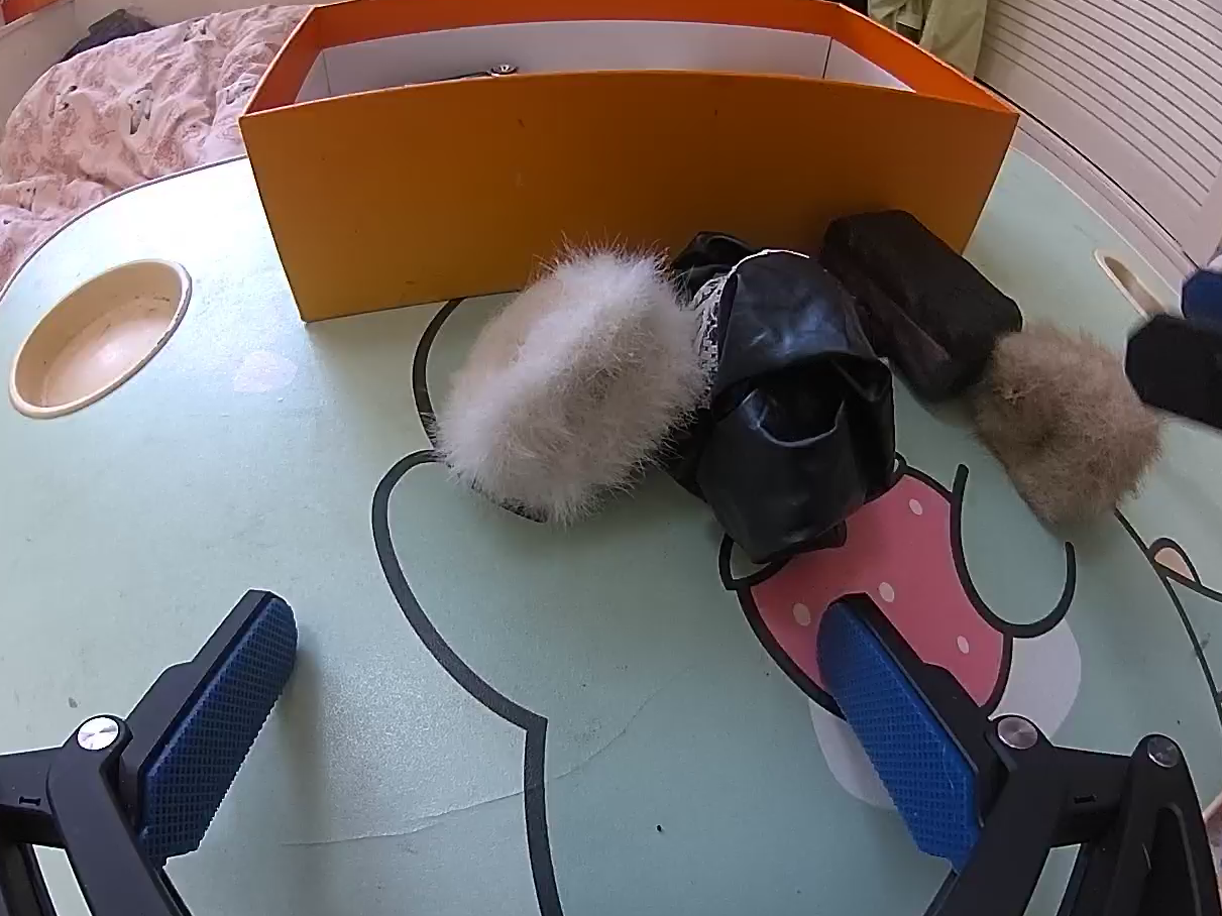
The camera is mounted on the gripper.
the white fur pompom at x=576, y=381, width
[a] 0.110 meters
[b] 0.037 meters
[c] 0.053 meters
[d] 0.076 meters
[c]
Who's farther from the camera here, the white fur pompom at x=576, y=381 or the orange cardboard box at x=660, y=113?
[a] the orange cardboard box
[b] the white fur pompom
[a]
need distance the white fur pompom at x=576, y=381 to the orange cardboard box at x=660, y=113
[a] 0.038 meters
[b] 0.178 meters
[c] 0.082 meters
[c]
